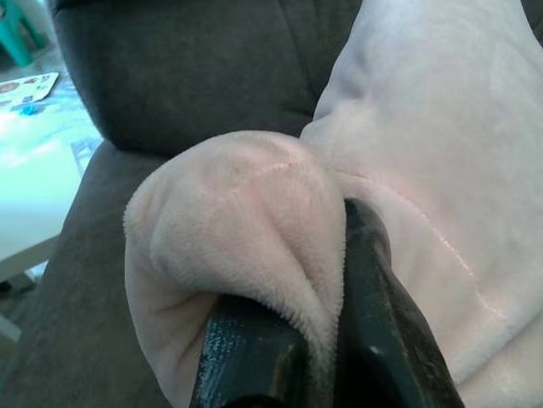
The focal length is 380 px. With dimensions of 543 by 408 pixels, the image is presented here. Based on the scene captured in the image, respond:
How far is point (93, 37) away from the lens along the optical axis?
0.434 m

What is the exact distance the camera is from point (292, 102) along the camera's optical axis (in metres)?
0.470

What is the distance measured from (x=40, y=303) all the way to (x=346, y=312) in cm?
38.5

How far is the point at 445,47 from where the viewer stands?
0.524ft

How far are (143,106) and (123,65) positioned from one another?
0.162 ft

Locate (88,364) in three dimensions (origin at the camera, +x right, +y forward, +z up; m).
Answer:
(-0.140, 0.286, -0.123)

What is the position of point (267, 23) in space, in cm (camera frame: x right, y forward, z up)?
(-0.4, 44.0, 21.1)

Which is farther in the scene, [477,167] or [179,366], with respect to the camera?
[477,167]

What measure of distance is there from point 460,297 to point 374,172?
0.139ft

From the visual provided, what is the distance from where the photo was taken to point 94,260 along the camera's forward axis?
1.225ft

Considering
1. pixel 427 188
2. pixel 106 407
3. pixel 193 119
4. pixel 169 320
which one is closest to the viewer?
pixel 169 320

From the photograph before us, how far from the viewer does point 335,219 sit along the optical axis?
64 millimetres

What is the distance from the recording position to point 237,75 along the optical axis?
446mm

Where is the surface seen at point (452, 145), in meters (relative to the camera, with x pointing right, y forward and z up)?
(0.060, 0.123, 0.019)

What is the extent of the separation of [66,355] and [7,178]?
29.95 inches

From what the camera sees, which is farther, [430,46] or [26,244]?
[26,244]

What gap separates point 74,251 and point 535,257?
0.403 metres

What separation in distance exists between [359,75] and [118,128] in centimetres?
38.3

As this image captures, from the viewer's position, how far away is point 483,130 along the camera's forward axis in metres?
0.129

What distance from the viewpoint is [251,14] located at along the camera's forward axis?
436mm

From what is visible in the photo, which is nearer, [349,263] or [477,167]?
[349,263]

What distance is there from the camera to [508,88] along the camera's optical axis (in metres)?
0.147

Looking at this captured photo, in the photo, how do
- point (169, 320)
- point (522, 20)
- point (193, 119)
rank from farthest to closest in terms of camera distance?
point (193, 119) > point (522, 20) > point (169, 320)
